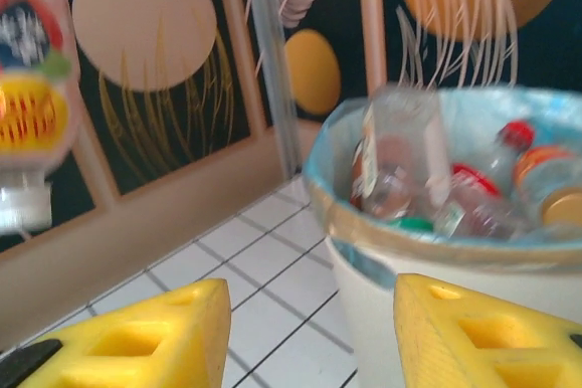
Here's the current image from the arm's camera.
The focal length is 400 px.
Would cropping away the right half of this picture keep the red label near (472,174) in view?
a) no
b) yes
a) no
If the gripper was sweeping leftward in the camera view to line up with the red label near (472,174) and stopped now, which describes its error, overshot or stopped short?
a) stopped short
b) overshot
b) overshot
